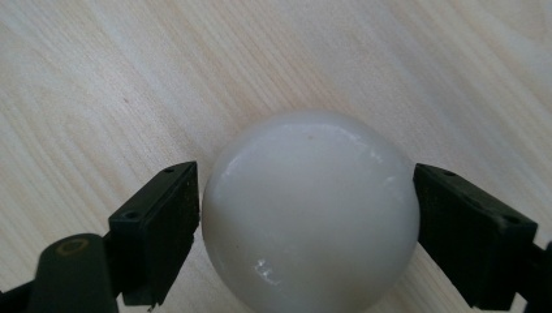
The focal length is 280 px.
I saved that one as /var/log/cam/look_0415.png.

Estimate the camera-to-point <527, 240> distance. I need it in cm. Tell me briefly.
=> Roughly 6.0 centimeters.
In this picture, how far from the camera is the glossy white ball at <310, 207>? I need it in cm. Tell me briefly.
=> Roughly 7.9 centimeters from the viewpoint.
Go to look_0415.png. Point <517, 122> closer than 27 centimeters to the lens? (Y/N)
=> Y.
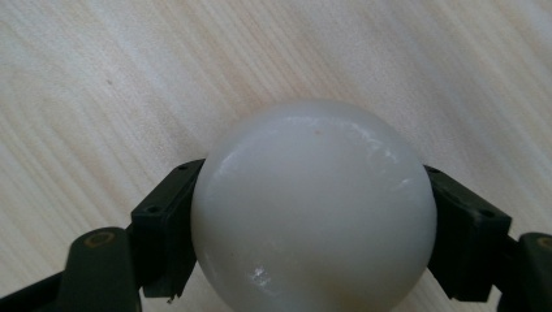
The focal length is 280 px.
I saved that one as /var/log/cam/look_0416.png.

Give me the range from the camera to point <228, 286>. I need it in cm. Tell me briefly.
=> Roughly 7.1 centimeters from the viewpoint.
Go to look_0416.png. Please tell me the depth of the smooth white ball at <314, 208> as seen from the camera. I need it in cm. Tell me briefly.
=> It's roughly 6.8 centimeters from the lens.
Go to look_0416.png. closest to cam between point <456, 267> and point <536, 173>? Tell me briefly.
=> Looks like point <456, 267>.
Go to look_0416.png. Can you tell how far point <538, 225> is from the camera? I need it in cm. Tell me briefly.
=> About 10.6 centimeters.
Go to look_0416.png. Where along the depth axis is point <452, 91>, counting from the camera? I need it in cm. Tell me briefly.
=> 10.0 centimeters or so.
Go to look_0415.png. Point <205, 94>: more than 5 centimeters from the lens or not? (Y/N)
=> Y.
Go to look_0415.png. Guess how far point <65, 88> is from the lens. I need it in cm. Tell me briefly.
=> It's about 11.3 centimeters away.
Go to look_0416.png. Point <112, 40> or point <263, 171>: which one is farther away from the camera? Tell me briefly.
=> Point <112, 40>, by depth.
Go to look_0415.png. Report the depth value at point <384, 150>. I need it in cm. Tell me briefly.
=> Looks like 7.1 centimeters.
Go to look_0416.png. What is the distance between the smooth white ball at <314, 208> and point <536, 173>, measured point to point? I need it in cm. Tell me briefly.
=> About 9.4 centimeters apart.
